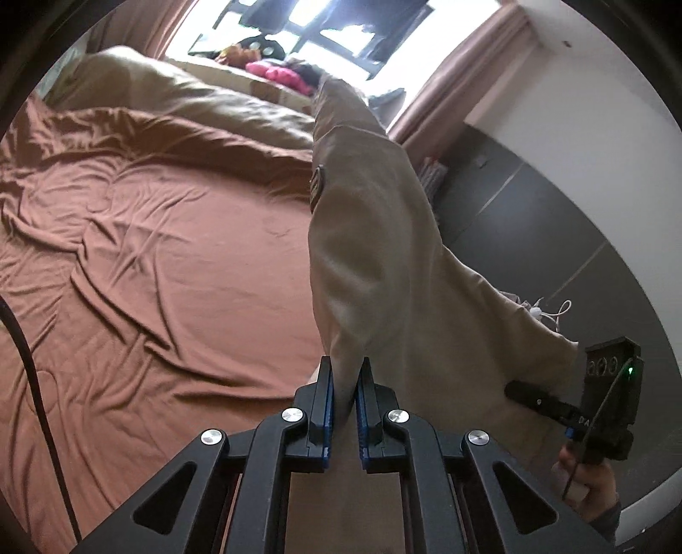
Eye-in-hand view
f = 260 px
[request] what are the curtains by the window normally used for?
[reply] blocking light and giving privacy
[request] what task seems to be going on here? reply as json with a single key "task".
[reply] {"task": "lifting and handling a piece of beige fabric over a bed"}
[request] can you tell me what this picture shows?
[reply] a black two-jaw gripper holds up a piece of beige cloth in front of a bed with a wrinkled reddish-brown sheet, while another handheld device on the right holds the cloth too.
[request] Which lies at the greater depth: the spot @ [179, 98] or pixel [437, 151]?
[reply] pixel [437, 151]
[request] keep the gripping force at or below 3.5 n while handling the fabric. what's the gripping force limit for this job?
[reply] the gripping force limit is 3.5 n.
